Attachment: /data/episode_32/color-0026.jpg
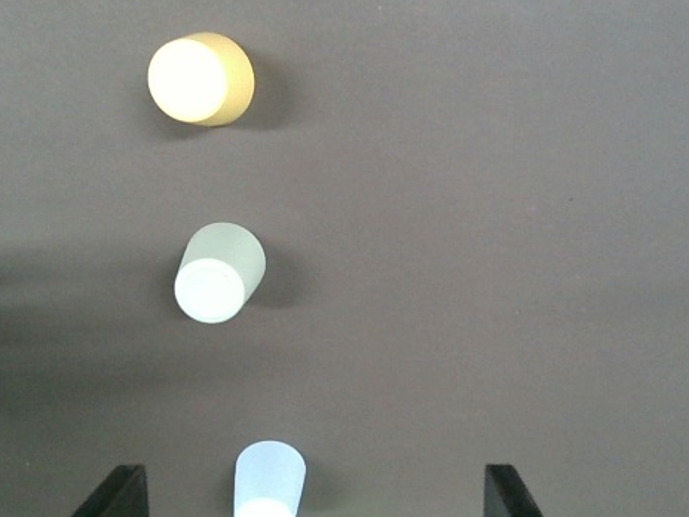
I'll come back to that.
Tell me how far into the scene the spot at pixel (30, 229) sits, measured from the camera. 524 millimeters
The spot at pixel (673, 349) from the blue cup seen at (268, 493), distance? 444 millimeters
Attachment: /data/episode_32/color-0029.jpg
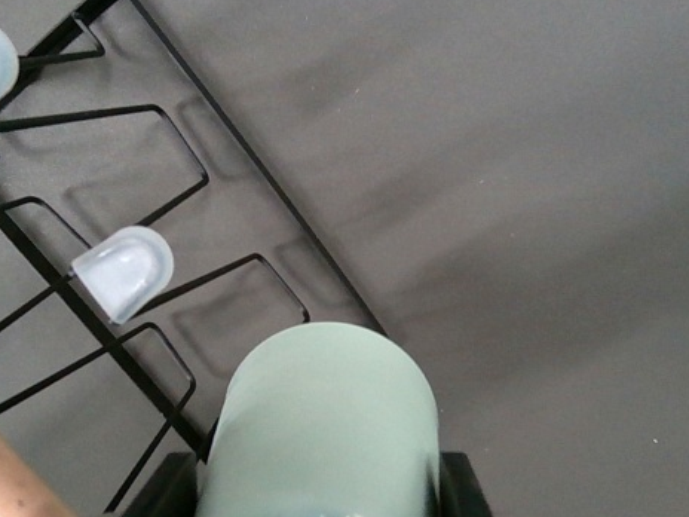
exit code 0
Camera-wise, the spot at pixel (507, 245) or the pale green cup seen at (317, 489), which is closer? the pale green cup seen at (317, 489)
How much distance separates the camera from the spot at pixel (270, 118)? 288 millimeters
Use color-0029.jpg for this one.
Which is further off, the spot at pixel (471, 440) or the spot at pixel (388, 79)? the spot at pixel (471, 440)
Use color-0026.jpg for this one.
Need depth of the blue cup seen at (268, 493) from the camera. 538 millimeters
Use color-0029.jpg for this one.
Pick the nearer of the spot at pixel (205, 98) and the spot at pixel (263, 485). the spot at pixel (263, 485)
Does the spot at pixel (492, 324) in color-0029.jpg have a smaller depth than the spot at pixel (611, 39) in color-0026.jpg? yes
